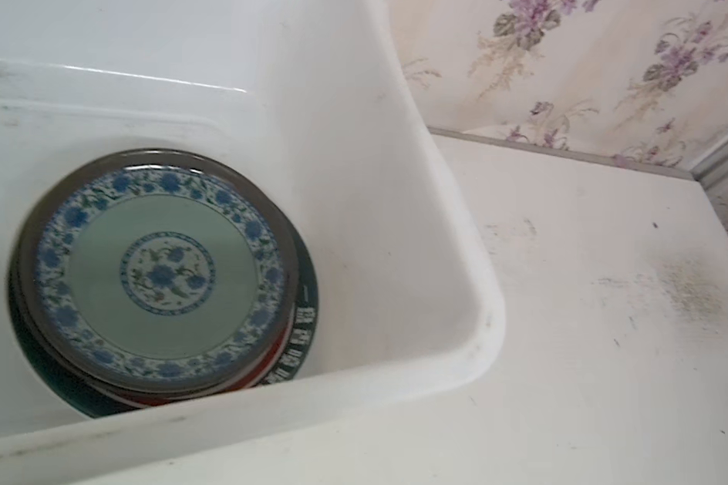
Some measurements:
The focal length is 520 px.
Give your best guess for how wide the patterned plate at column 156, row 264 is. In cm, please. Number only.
15.2
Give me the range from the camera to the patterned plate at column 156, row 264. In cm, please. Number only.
31.4
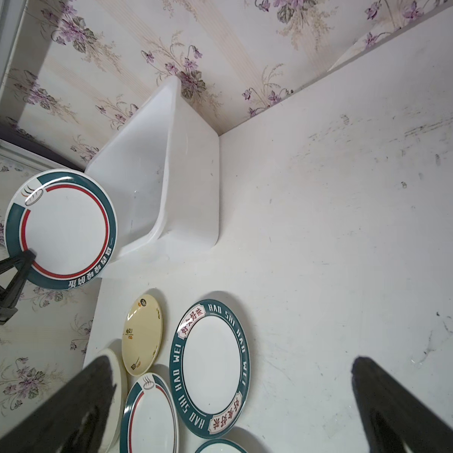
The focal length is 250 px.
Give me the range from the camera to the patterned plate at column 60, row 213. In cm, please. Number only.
41.4
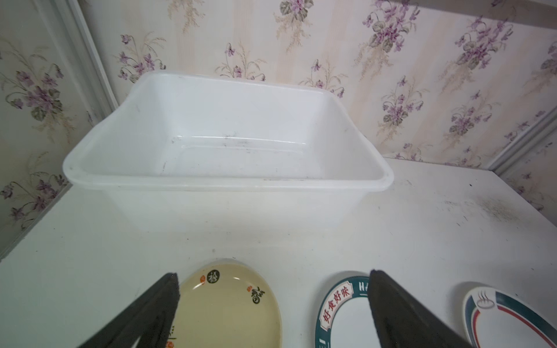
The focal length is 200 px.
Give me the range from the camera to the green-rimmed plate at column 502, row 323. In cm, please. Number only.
30.8
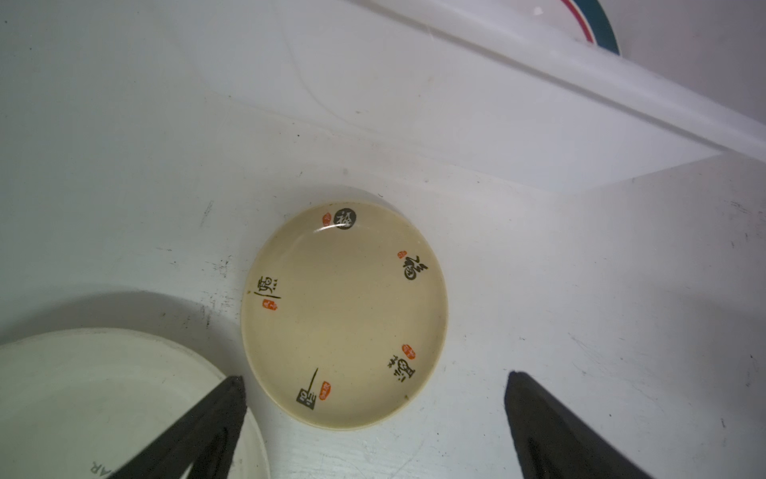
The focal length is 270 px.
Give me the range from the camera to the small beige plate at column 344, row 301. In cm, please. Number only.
20.6
